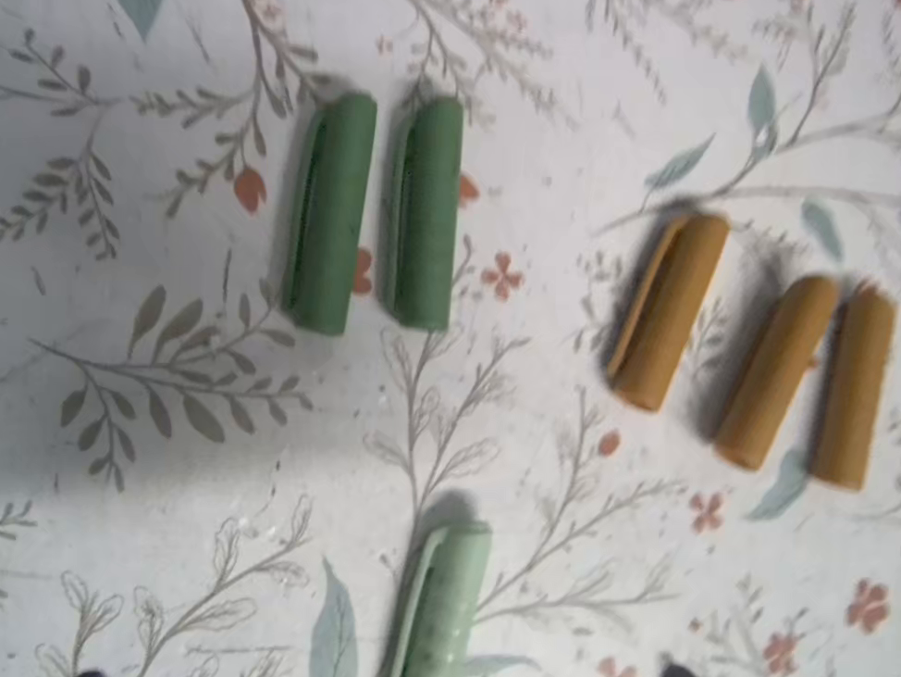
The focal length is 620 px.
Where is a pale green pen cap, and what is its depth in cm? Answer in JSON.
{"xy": [438, 640], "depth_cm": 15.8}
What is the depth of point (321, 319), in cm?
15.4
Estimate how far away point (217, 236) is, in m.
0.159
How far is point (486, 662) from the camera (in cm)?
17.2
